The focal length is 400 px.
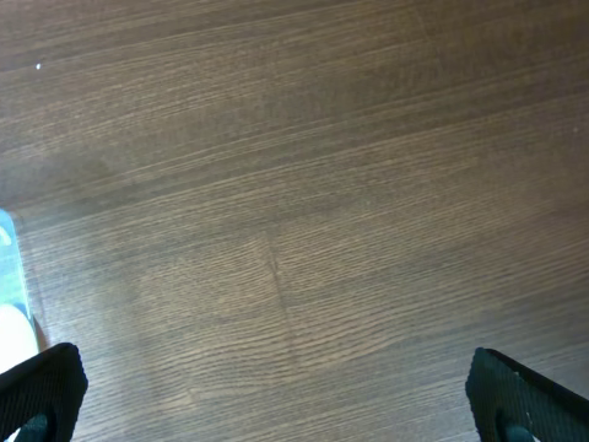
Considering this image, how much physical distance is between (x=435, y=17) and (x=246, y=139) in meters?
0.18

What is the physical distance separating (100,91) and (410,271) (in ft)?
0.88

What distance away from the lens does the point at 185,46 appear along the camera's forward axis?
307mm

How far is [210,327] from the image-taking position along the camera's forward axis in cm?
26.8

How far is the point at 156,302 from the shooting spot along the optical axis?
0.883 ft

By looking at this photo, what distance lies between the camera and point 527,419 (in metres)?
0.08

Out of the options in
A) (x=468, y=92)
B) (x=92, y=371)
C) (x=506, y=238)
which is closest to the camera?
(x=92, y=371)

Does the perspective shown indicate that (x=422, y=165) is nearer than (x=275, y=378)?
No

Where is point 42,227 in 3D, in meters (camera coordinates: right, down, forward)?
(-0.181, 0.005, 0.275)

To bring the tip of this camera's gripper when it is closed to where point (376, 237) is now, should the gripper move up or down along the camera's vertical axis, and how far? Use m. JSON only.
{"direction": "up", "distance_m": 0.023}

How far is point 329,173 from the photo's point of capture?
0.29 meters

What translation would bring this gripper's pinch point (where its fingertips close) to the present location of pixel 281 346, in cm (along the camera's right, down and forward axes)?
(-0.4, 5.0, 17.3)

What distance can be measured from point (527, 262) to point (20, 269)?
35.6 centimetres

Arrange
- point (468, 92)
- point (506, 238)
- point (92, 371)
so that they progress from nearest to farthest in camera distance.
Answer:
point (92, 371), point (506, 238), point (468, 92)

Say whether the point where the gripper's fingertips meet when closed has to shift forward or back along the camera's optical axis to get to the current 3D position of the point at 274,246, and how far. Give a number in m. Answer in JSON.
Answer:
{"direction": "forward", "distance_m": 0.186}

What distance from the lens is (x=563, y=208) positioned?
11.66 inches

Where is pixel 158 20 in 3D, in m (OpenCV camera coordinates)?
(-0.108, -0.160, 0.310)

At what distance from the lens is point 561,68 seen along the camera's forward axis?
318 millimetres

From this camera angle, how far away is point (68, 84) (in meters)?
0.30

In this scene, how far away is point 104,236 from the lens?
0.28 meters

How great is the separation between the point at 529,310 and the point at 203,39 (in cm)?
31.1

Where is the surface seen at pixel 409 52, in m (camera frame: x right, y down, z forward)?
(0.089, -0.132, 0.314)

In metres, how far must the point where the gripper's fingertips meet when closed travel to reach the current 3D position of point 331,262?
0.19

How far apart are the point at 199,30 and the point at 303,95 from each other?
9.9cm

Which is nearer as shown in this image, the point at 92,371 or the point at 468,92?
the point at 92,371

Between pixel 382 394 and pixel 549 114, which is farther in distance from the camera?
pixel 549 114

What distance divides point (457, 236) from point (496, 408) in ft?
0.71
